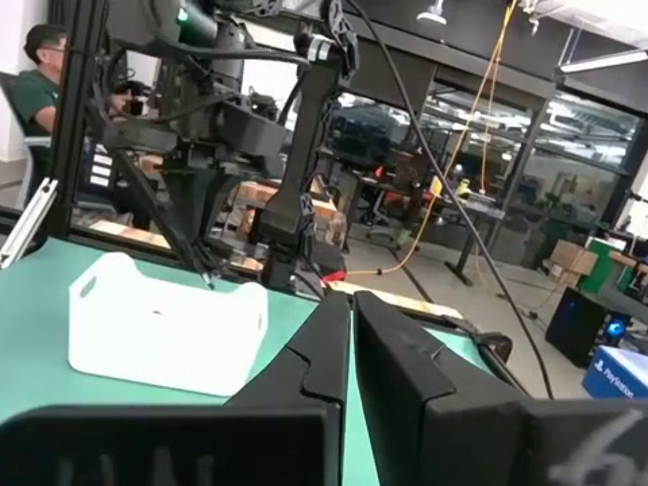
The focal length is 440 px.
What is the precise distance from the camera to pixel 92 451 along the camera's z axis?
0.034m

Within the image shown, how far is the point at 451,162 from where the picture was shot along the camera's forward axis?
14.561ft

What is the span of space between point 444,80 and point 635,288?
2406 millimetres

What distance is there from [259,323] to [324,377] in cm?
43.4

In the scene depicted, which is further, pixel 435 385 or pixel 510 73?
pixel 510 73

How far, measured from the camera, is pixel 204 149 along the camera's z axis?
397 mm

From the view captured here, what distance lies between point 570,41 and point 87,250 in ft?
15.548

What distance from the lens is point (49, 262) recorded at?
1.987 feet

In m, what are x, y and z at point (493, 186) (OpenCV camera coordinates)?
(1.763, -0.587, 4.590)

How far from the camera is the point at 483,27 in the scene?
399.1cm

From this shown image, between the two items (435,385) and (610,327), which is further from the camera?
(610,327)

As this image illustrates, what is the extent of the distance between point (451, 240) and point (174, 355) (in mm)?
4465

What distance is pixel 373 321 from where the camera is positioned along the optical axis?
0.087m

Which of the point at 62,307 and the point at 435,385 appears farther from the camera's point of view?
the point at 62,307

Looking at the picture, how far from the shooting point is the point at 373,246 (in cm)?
435.4

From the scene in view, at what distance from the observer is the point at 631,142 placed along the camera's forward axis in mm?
4633

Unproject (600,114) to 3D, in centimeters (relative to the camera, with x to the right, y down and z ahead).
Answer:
(285.2, -133.4, 453.0)
